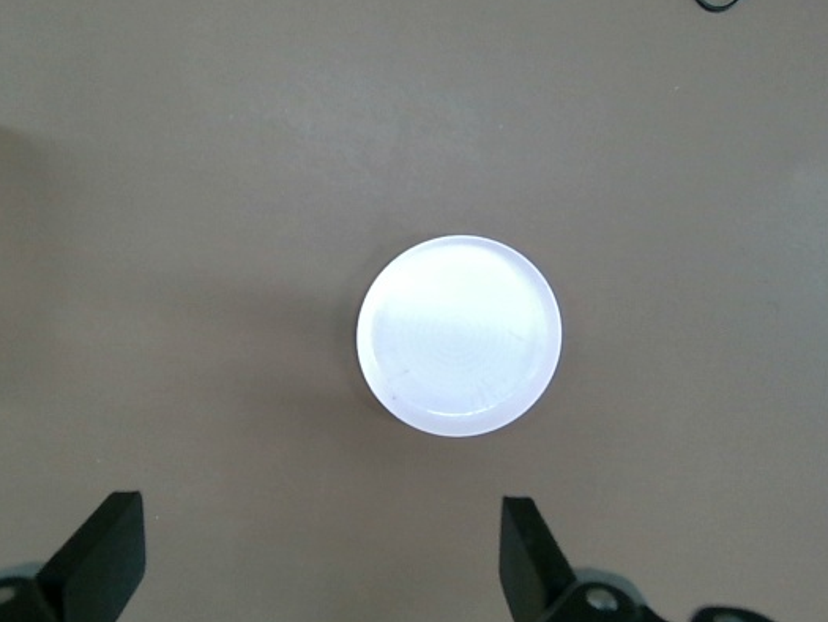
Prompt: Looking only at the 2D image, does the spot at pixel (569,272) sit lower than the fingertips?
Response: No

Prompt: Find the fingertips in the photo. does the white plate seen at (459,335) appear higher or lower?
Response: Higher

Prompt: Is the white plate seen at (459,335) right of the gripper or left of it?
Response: Right

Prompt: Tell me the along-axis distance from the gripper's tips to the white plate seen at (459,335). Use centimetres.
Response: 39.7 centimetres

